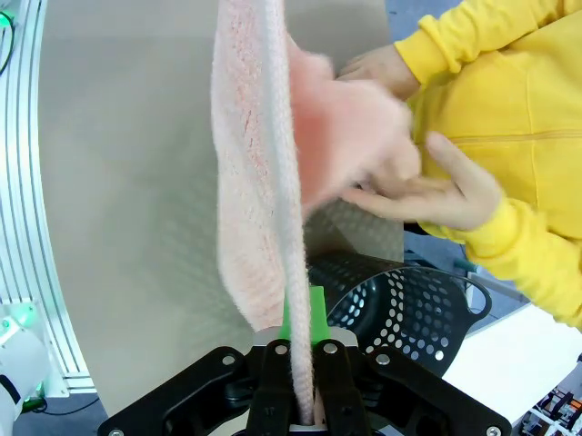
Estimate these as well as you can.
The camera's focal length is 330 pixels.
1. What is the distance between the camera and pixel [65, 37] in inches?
14.2 in
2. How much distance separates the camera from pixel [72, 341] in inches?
22.1 in
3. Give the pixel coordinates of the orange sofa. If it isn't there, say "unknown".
unknown
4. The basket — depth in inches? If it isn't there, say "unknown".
20.9 in
